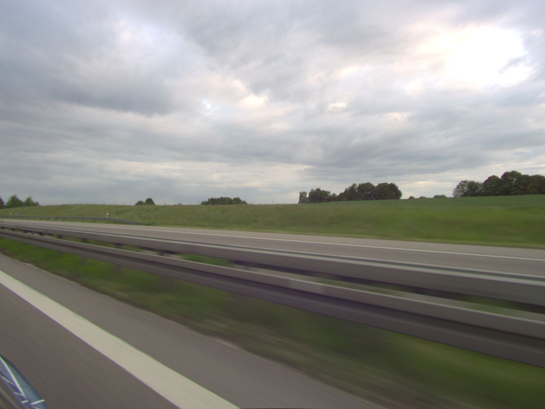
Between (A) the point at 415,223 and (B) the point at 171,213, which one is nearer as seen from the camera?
(A) the point at 415,223

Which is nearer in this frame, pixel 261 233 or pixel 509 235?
pixel 509 235

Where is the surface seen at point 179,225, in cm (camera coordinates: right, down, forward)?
(-991, 215, 3650)

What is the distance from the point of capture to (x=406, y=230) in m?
21.3

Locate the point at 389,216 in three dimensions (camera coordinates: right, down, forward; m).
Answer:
(8.85, 0.90, 25.46)

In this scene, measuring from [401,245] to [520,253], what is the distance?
15.3 ft

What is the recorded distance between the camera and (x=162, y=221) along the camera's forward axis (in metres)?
40.6

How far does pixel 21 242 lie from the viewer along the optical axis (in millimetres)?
11773

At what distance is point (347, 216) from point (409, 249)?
1304 cm

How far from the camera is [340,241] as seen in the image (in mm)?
18382

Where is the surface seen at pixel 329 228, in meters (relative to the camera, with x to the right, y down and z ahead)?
(4.38, 1.81, 25.73)

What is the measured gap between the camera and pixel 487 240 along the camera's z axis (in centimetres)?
1756

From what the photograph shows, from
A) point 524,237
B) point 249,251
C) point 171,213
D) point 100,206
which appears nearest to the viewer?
point 249,251

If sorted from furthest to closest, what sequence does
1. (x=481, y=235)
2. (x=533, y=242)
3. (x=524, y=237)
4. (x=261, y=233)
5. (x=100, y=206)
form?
(x=100, y=206) > (x=261, y=233) > (x=481, y=235) > (x=524, y=237) > (x=533, y=242)

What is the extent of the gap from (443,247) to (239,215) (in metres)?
24.7

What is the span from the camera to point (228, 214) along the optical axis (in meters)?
38.1

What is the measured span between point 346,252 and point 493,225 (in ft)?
37.4

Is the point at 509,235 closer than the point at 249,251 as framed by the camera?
No

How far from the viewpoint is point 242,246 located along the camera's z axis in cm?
1649

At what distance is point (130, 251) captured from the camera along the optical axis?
10.9 m

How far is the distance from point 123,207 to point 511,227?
208 ft

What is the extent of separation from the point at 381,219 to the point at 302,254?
13.2 m

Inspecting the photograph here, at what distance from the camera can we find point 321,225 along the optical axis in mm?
25891
